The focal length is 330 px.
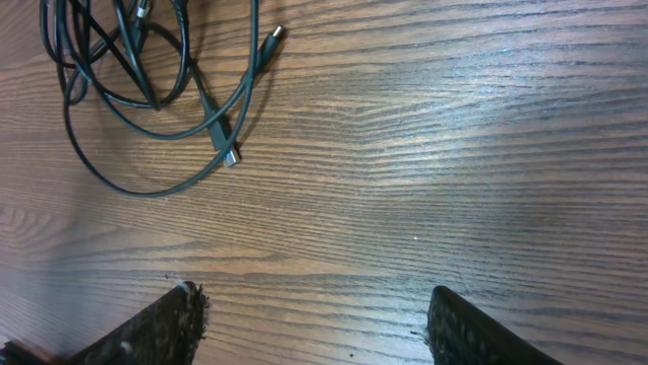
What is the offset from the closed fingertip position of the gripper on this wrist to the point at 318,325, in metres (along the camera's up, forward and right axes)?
(-0.058, 0.116, -0.002)

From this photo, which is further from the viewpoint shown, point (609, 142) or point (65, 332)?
point (65, 332)

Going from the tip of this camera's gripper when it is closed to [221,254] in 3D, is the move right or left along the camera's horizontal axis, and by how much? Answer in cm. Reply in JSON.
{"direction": "left", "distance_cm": 7.4}

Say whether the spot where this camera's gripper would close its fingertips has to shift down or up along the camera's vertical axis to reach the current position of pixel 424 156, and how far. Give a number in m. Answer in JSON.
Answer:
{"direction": "up", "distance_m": 0.047}

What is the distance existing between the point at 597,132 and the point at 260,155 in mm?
171

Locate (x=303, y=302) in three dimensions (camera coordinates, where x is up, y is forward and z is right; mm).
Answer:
(-79, 214, -12)

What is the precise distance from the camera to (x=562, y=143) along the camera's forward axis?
137 mm

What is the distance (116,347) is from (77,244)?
359mm

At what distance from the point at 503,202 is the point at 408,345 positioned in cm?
9.6

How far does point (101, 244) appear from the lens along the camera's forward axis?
12.58 inches

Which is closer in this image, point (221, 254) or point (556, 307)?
point (556, 307)

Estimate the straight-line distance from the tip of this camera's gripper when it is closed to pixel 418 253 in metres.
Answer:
0.09

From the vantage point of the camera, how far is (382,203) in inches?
7.02

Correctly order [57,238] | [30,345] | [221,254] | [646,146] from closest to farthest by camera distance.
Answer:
[646,146], [221,254], [57,238], [30,345]

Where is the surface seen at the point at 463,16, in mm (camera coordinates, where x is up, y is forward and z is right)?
(74, 147, 64)

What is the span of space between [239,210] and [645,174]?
21.0cm

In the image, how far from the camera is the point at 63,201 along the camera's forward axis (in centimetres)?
34.2

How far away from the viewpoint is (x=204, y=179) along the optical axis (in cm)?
24.0

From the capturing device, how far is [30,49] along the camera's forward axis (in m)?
0.33

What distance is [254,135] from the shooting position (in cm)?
21.2

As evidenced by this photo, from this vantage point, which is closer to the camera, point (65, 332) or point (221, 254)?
point (221, 254)

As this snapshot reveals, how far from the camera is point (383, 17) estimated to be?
16.3 cm

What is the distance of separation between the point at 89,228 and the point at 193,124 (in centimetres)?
18.8

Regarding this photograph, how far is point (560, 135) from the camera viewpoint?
0.14 metres

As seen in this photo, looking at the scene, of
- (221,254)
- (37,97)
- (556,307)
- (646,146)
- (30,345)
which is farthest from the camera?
(30,345)

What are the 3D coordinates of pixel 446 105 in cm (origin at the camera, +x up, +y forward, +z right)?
(3.6, 15.6, 5.9)

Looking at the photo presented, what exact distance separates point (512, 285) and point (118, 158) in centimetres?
30.5
